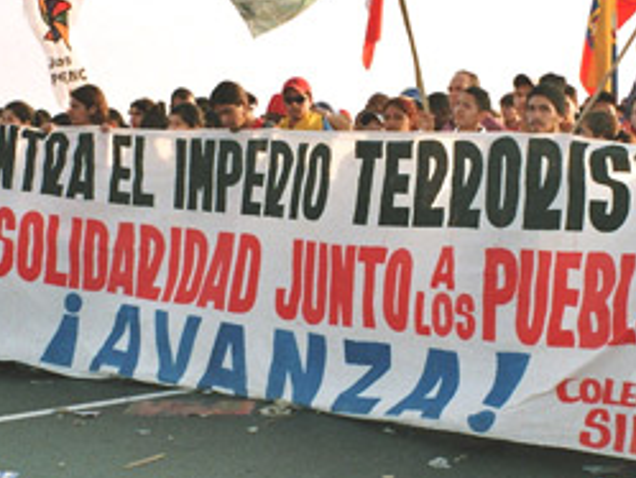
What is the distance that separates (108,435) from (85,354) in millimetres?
2005

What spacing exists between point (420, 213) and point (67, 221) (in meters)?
3.58

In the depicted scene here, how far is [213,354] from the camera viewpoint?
30.0 feet

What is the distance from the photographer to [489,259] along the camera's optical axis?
7732mm

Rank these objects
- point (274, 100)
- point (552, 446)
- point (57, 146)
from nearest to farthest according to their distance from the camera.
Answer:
point (552, 446)
point (57, 146)
point (274, 100)

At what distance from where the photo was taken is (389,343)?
8.14 meters

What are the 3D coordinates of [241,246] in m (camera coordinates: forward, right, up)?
(9.14, -0.57, -0.05)

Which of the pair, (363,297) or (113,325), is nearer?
(363,297)

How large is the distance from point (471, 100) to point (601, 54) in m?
2.32

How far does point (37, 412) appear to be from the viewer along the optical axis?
887 cm

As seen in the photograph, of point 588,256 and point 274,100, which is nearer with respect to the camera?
point 588,256

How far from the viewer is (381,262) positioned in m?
8.27

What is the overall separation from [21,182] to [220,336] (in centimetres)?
274

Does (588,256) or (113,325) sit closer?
(588,256)

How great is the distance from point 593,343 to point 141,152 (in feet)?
14.4

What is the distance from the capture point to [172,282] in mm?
9547

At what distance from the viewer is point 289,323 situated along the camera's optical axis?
8732 millimetres

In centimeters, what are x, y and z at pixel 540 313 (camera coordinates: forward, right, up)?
(742, 137, -45)

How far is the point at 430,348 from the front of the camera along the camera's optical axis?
7.92 meters

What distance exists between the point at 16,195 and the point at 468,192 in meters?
4.59

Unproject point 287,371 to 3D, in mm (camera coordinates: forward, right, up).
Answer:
(8658, -212, -934)

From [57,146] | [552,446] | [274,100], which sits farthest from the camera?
[274,100]

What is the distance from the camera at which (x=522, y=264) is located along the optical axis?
24.8ft
